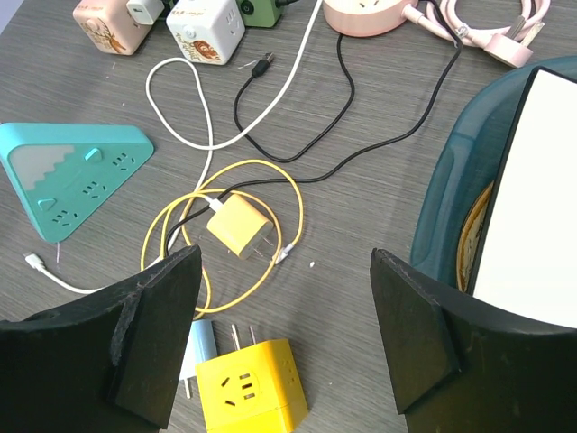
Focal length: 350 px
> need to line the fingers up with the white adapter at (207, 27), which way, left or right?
Left.
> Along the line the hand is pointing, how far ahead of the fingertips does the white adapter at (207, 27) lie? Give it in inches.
11.3 inches.
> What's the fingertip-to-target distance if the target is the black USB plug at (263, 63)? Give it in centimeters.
29.6 centimeters.
